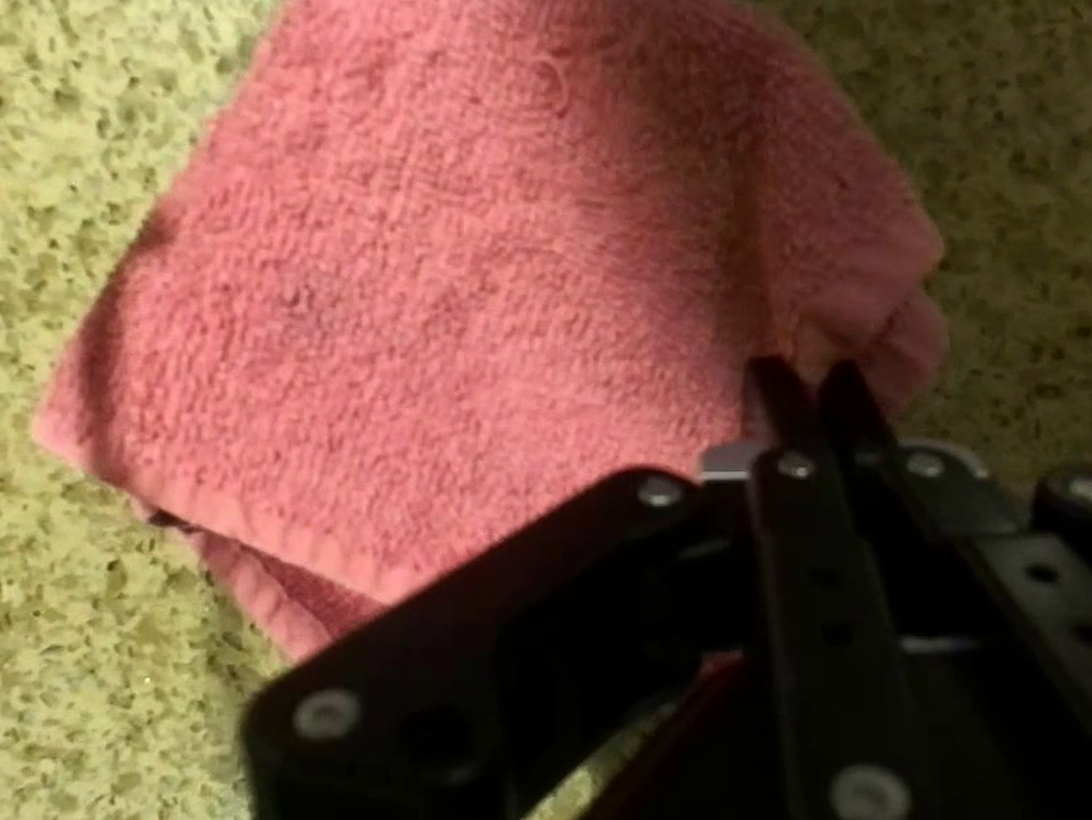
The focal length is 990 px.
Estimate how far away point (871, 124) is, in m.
0.209
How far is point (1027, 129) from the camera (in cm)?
21.0
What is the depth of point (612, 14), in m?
0.192
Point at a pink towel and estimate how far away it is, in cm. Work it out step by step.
Position in the image: (539, 196)
Edge pixels: (249, 612), (756, 12)
Apparent size = √((756 - 249)² + (612 - 12)²) = 786 px
Real size ≈ 16.0 cm
Distance from the camera = focal length · real size / apparent size = 990 · 16.0 / 786 = 20.2 cm
